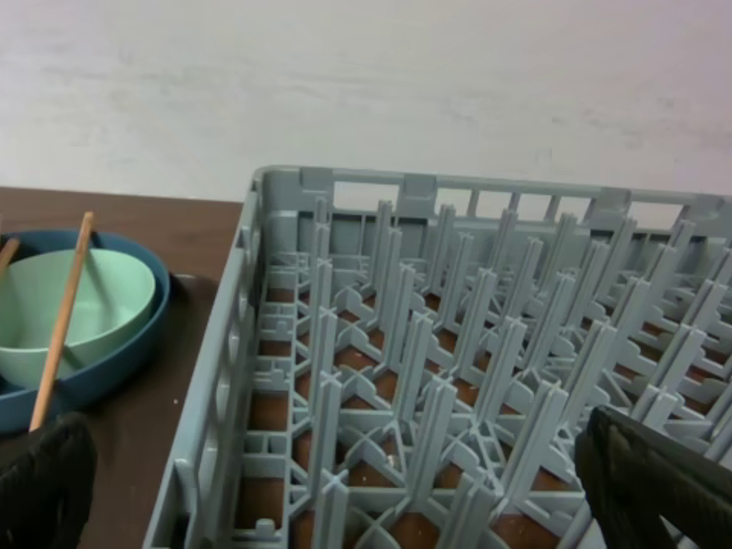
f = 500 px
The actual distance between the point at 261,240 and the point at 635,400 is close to 307 millimetres.
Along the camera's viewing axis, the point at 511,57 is 551 millimetres out.
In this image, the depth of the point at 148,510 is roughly 250 millimetres.
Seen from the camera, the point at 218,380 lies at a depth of 213 millimetres.
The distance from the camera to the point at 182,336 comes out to 373 millimetres.
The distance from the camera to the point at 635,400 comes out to 374 millimetres.
